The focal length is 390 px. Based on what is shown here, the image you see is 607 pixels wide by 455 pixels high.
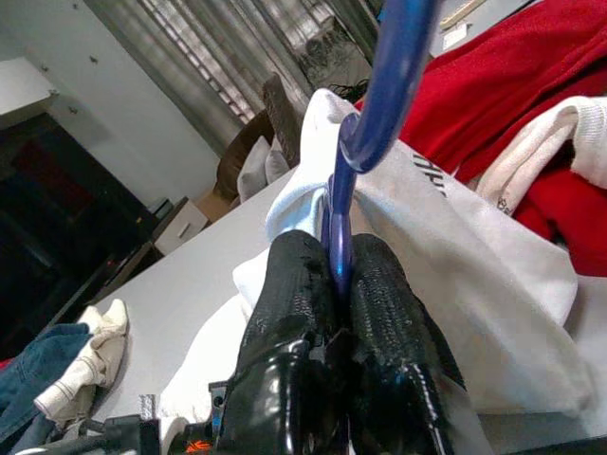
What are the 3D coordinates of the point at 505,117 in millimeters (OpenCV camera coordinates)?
(134, -73, 254)

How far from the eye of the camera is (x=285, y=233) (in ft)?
0.292

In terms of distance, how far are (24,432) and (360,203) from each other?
696mm

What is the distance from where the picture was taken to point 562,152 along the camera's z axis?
0.791 feet

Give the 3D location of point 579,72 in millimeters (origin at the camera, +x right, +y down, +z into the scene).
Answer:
(164, -92, 227)

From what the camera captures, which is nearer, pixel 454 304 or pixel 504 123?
pixel 454 304

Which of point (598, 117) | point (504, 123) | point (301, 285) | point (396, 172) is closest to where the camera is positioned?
point (301, 285)

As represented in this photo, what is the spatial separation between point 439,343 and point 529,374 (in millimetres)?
136

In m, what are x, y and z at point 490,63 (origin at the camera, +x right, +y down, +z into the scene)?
(0.126, -0.110, 0.257)

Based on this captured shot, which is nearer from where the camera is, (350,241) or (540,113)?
(350,241)

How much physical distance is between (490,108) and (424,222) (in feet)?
0.519

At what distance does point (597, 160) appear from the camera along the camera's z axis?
0.209 meters

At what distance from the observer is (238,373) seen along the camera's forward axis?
60 millimetres

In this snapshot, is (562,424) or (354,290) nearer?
(354,290)

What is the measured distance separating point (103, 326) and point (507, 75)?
82.9 cm

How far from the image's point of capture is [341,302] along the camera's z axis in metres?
0.074

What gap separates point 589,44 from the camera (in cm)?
22.0

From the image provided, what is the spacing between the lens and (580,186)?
0.761 ft

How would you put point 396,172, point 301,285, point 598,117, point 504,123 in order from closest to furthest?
point 301,285 → point 396,172 → point 598,117 → point 504,123

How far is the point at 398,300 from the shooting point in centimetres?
6.6

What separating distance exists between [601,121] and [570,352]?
0.124 metres

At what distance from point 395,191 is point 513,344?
86mm

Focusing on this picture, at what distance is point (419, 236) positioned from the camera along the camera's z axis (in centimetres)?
14.1
